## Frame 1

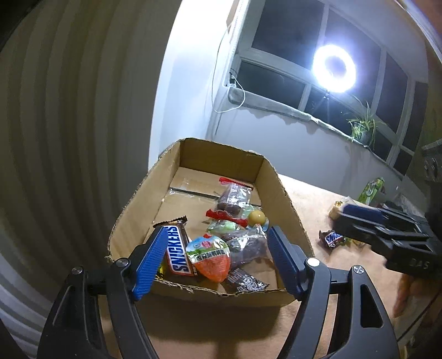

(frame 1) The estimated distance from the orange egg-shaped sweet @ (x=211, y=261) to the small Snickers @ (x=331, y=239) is 216 millimetres.
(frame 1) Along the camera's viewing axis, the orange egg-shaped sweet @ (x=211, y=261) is 135 millimetres out.
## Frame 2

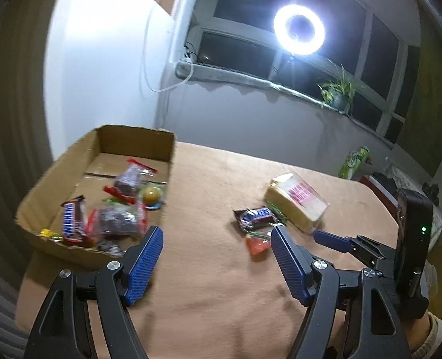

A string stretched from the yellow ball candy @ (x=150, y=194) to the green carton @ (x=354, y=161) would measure 1125 millimetres.
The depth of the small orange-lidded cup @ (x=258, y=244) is 222 millimetres.
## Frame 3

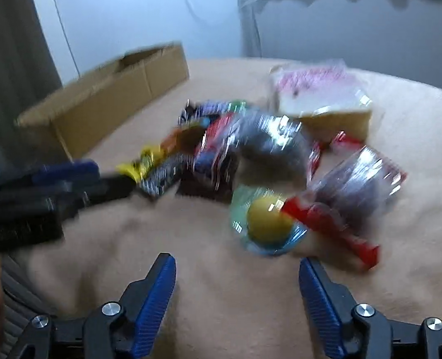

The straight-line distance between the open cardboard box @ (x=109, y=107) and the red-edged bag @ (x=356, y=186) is 281 millimetres.
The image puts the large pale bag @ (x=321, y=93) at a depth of 198 millimetres.
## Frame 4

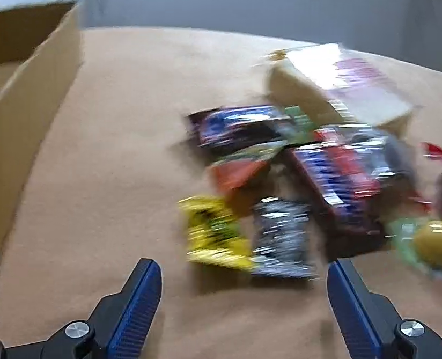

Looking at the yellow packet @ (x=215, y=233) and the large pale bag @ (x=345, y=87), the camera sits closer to the yellow packet.
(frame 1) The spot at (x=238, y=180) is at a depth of 332 millimetres.
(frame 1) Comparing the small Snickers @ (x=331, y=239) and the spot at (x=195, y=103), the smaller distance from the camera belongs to the small Snickers @ (x=331, y=239).
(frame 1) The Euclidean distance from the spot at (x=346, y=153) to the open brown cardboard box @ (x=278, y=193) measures 868 millimetres.
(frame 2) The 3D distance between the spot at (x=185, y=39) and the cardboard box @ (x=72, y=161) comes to 988 millimetres.
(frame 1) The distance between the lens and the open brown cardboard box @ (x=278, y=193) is 235 millimetres.
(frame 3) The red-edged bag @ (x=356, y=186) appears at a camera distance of 116 millimetres.
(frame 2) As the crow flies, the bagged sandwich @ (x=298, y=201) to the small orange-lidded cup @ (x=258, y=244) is 116 millimetres.
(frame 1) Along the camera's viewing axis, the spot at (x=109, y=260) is 83 millimetres out.
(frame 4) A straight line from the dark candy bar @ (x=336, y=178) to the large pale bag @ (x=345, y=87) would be 99 millimetres long.
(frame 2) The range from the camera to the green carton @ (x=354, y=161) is 890 millimetres.
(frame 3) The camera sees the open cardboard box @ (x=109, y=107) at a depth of 284 millimetres.
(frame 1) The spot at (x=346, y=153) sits 762 millimetres from the camera.
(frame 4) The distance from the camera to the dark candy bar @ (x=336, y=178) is 167 millimetres.
